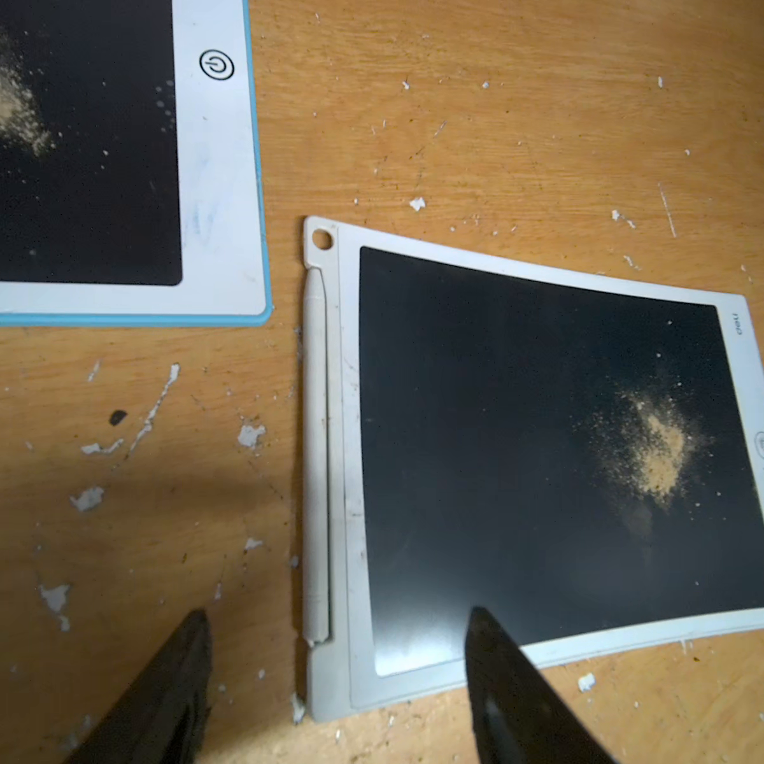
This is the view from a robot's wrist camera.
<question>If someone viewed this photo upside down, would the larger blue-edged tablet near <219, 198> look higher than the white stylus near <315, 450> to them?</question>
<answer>No.</answer>
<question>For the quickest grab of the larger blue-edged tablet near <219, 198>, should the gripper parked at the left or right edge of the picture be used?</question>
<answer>Left.</answer>
